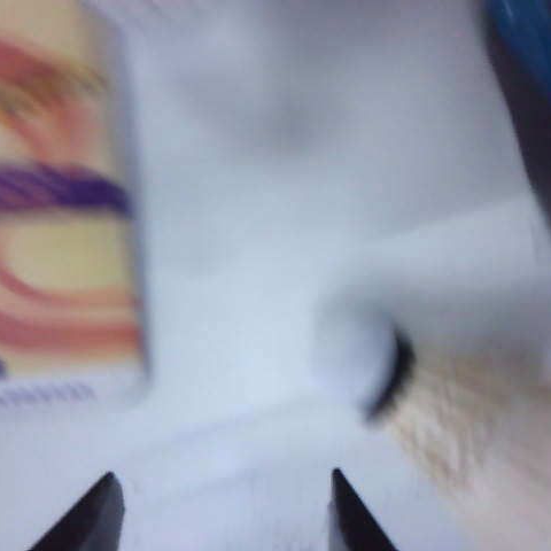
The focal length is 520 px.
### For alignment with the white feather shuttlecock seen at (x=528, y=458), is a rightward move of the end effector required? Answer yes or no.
yes

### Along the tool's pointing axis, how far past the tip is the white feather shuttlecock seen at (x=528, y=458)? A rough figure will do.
8 centimeters

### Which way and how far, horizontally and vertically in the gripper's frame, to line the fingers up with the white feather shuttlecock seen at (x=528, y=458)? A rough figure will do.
10 centimeters right, 9 centimeters down

